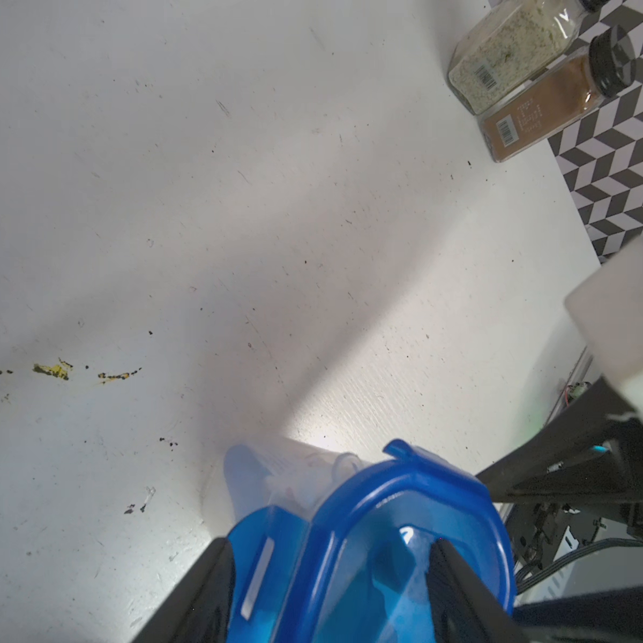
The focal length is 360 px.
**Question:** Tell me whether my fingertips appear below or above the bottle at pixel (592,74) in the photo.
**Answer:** Below

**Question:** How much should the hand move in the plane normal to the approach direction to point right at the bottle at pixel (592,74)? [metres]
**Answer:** Right 0.210 m; up 0.137 m

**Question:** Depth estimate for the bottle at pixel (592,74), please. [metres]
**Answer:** About 0.275 m

